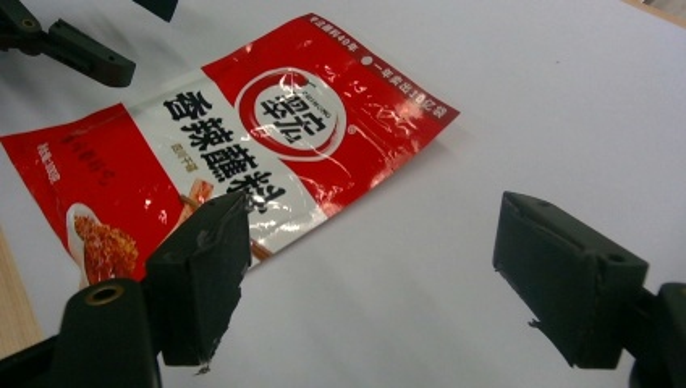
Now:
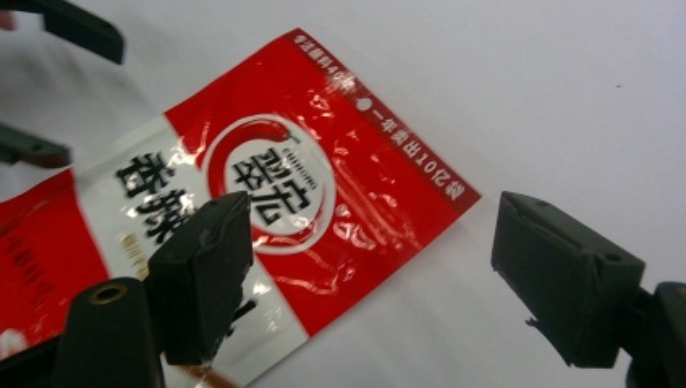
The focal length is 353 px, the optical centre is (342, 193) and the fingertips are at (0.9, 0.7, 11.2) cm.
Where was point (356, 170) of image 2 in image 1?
[362, 104]
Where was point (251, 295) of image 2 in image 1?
[280, 185]
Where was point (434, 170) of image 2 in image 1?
[423, 100]
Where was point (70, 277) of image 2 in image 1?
[129, 168]
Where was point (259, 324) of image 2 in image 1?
[288, 205]
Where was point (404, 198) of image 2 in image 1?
[400, 120]
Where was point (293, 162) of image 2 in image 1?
[311, 100]
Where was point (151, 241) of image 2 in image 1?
[195, 149]
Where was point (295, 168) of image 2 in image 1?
[312, 105]
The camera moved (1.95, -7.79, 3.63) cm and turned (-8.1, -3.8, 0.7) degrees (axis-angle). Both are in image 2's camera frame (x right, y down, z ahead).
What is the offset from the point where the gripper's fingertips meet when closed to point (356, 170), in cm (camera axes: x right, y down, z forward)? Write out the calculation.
Same point in image 1: (362, 104)
Lens distortion: small
Corrected for the turn = (362, 104) rotated by (8.1, 3.8, -0.7) degrees = (386, 47)
Parallax in y = 47 - 170 = -123 px
Pixels from centre = 47 - 193 = -146 px
Depth = (focal length * move down - pixels from centre * move ahead) / parallax = (353 * (-7.79) - (-146) * 3.63) / (-123) = (-2749.87 - (-529.98)) / (-123) = -2219.89 / (-123) = 18.0 cm
Right of the camera = (x - centre x) * depth / focal length = (356 - 342) * 18.0 / 353 = 0.7 cm
Down from the camera = (y - centre y) * depth / focal length = (170 - 193) * 18.0 / 353 = -1.2 cm
From the fingertips = (right, down, depth) - fingertips = (0.7, -1.2, 18.0) - (0.9, 0.7, 11.2) = (-0.2, -1.9, 6.8) cm
If I closed now, would that point be between the fingertips? no
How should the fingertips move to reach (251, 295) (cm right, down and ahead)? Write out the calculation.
Same point in image 1: (280, 185)
Lens distortion: small
Corrected for the turn = (280, 185) rotated by (8.1, 3.8, -0.7) degrees = (303, 135)
Parallax in y = 135 - 295 = -160 px
Pixels from centre = 135 - 193 = -58 px
Depth = (focal length * move down - pixels from centre * move ahead) / parallax = (353 * (-7.79) - (-58) * 3.63) / (-160) = (-2749.87 - (-210.54)) / (-160) = -2539.33 / (-160) = 15.9 cm
Right of the camera = (x - centre x) * depth / focal length = (251 - 342) * 15.9 / 353 = -4.1 cm
Down from the camera = (y - centre y) * depth / focal length = (295 - 193) * 15.9 / 353 = 4.6 cm
From the fingertips = (right, down, depth) - fingertips = (-4.1, 4.6, 15.9) - (0.9, 0.7, 11.2) = (-5.0, 3.9, 4.7) cm
If I closed now, would that point be between the fingertips? no
